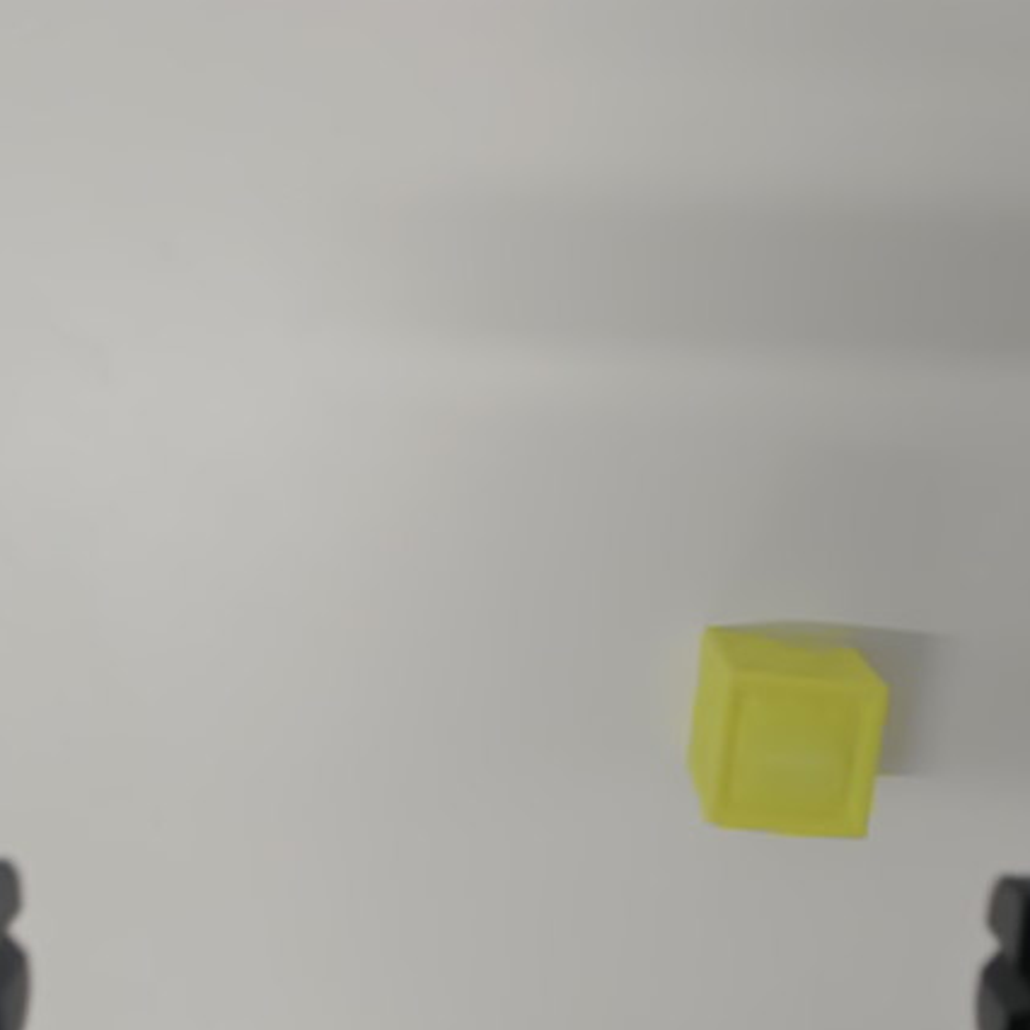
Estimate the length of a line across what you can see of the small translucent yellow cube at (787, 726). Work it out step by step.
Physical span: about 7.1 cm
Edge pixels: (774, 832), (799, 637)
Span in the image = sqrt((799 - 774)^2 + (832 - 637)^2) = 197 px
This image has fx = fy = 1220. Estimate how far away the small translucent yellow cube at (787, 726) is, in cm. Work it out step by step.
Depth = focal length * physical span / span in the image = 1220 * 7.1 / 197 = 44.0 cm
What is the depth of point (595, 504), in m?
0.441
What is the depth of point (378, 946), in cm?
48.3
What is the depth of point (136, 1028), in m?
0.494
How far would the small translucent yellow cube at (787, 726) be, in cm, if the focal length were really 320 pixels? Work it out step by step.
Depth = focal length * physical span / span in the image = 320 * 7.1 / 197 = 11.5 cm
